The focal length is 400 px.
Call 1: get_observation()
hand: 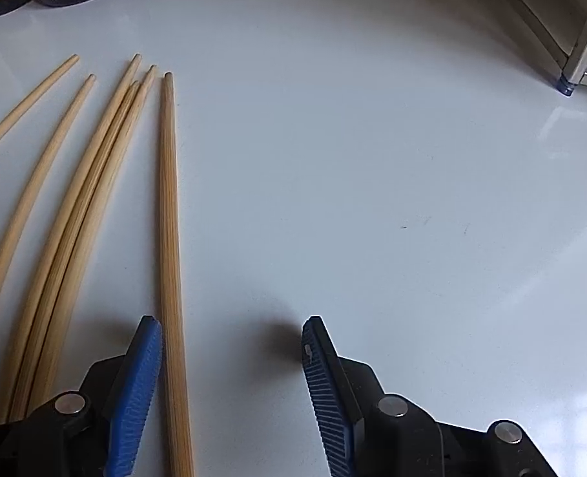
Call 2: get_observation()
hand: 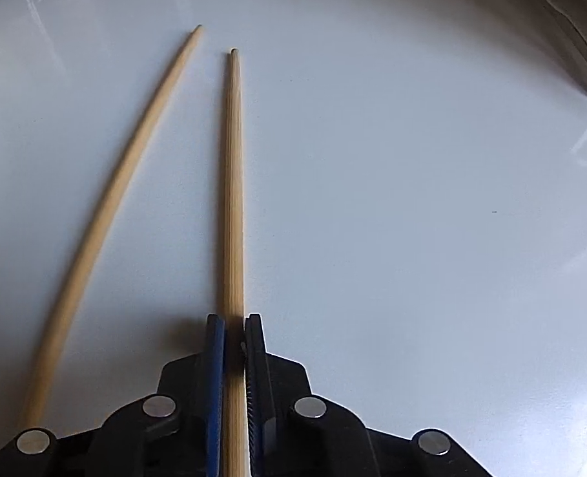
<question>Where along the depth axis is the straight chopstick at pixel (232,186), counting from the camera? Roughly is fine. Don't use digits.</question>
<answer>Fifteen centimetres</answer>
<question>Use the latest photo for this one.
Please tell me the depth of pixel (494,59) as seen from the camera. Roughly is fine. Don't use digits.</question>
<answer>Twenty-one centimetres</answer>
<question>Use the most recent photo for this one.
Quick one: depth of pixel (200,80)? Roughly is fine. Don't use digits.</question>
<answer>Eighteen centimetres</answer>
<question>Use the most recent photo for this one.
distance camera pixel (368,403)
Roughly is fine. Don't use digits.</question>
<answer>Twelve centimetres</answer>
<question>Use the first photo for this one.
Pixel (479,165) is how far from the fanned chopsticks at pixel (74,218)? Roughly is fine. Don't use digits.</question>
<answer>Eighteen centimetres</answer>
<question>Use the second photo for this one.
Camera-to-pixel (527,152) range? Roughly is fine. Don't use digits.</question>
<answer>Eighteen centimetres</answer>
